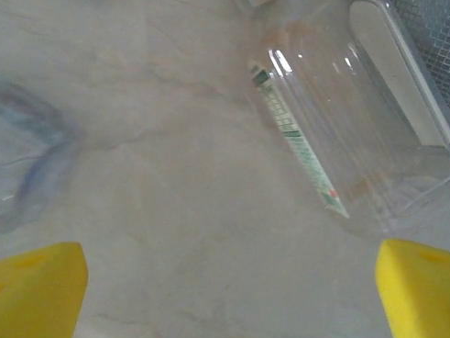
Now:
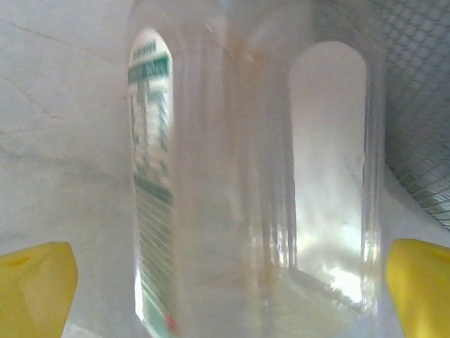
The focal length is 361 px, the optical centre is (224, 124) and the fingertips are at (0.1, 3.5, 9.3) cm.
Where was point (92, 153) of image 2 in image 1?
[212, 79]
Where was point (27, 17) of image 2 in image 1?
out of view
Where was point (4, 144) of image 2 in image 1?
[156, 71]
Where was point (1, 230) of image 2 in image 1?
[153, 128]
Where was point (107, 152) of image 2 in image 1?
[222, 78]
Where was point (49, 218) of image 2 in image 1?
[184, 122]
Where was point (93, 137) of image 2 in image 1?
[213, 68]
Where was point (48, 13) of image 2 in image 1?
out of view
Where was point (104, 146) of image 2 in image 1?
[220, 74]
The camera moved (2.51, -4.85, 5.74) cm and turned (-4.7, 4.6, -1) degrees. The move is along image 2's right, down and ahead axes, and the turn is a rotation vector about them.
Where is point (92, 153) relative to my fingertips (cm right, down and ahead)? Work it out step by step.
Match in image 1: (212, 79)
Lens distortion: small
Without the rotation = (212, 79) rotated by (4.7, -4.6, 1) degrees = (184, 48)
Disparity in y = 48 − 153 = -105 px
Pixels from centre = 48 − 124 = -76 px
Depth = (focal length × move down − pixels from centre × move ahead) ÷ disparity = (361 × (-4.85) − (-76) × 5.74) ÷ (-105) = (-1750.85 − (-436.24)) ÷ (-105) = -1314.61 ÷ (-105) = 12.5 cm
Right of the camera = (x − centre x) × depth ÷ focal length = (92 − 224) × 12.5 ÷ 361 = -4.6 cm
Down from the camera = (y − centre y) × depth ÷ focal length = (153 − 124) × 12.5 ÷ 361 = 1.0 cm
Offset = (right, down, depth) − fingertips = (-4.6, 1.0, 12.5) − (0.1, 3.5, 9.3) = (-4.7, -2.5, 3.2) cm
Between the fingers? no
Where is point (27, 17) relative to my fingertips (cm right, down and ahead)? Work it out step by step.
Match in image 1: out of view, so can't triangulate
Estimated depth ≈ 11.8 cm
Right of the camera = (x − centre x) × depth ÷ focal length = (27 − 224) × 11.8 ÷ 361 = -6.4 cm
Down from the camera = (y − centre y) × depth ÷ focal length = (17 − 124) × 11.8 ÷ 361 = -3.5 cm
Offset = (right, down, depth) − fingertips = (-6.4, -3.5, 11.8) − (0.1, 3.5, 9.3) = (-6.5, -7.0, 2.5) cm
Between the fingers? no
